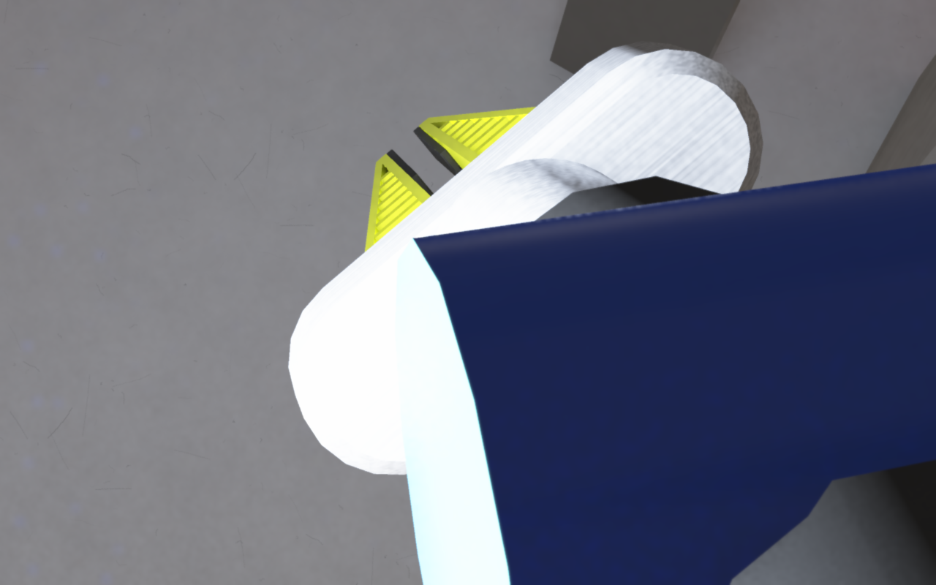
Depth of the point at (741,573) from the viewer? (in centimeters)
19.7 centimeters
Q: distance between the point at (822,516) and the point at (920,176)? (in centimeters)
6.1 centimeters
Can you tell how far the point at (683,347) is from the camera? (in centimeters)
20.5 centimeters
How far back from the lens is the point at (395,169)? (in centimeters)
49.4 centimeters
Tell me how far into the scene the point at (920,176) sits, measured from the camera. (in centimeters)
23.7 centimeters
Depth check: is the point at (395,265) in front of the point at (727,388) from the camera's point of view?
nope
